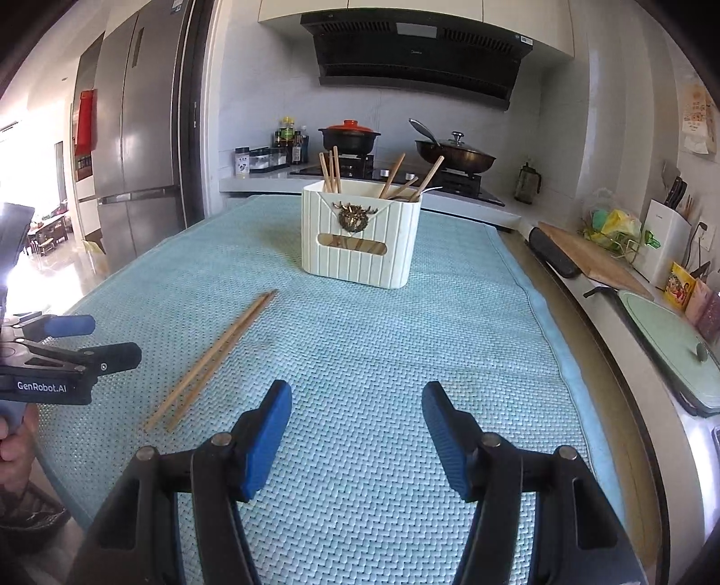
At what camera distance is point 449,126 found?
1.037m

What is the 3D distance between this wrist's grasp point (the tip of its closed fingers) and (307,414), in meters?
0.105

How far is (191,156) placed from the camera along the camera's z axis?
0.728 m

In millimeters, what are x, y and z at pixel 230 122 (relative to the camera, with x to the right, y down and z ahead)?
(-465, -701, 770)

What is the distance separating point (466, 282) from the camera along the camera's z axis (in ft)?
1.348

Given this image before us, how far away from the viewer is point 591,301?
32.9 cm

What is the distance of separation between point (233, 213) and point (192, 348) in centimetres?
53.3

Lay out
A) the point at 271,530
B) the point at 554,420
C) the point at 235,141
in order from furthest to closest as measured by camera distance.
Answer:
the point at 235,141
the point at 554,420
the point at 271,530

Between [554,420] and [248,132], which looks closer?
[554,420]

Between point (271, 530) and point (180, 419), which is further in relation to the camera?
point (180, 419)

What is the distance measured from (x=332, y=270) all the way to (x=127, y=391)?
0.305 m

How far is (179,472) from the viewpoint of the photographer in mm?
61

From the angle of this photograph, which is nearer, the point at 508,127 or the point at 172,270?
the point at 172,270

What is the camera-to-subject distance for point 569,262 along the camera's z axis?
411 mm

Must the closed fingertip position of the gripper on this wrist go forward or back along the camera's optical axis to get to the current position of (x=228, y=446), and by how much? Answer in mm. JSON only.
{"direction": "back", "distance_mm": 59}

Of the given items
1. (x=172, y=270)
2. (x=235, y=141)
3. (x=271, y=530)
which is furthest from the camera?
(x=235, y=141)

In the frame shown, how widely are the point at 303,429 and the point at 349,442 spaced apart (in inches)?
1.50

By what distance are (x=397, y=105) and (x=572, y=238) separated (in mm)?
1015

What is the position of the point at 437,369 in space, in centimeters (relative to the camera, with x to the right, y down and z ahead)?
(8.2, 5.8, 26.5)

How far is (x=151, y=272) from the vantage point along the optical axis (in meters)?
0.386

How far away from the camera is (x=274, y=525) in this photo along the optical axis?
0.437ft

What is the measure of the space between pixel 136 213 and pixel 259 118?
2.351ft

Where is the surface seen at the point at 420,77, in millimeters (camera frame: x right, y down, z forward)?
(283, -1026, 864)

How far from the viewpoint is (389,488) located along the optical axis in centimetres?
16.5

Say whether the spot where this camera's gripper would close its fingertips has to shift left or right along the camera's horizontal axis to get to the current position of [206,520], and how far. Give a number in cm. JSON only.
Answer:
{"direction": "left", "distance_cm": 3.5}

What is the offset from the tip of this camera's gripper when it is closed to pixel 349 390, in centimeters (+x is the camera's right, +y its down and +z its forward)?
(-0.6, 3.4, 10.8)

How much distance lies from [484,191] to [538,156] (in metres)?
0.377
